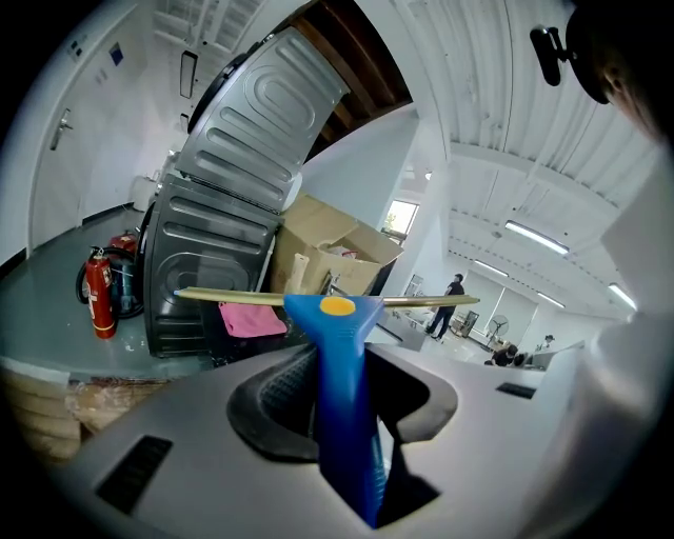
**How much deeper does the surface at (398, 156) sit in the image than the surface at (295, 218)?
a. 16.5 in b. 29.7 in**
a. 16.5 in

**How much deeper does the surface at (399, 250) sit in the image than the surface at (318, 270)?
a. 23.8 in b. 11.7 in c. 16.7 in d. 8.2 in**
c. 16.7 in

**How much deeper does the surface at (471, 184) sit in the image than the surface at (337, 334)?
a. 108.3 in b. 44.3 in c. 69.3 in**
c. 69.3 in

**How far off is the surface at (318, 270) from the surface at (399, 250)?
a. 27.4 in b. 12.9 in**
a. 27.4 in

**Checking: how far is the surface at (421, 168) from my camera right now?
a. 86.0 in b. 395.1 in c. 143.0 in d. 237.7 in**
a. 86.0 in

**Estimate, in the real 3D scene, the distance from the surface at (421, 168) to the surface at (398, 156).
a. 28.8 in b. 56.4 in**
b. 56.4 in

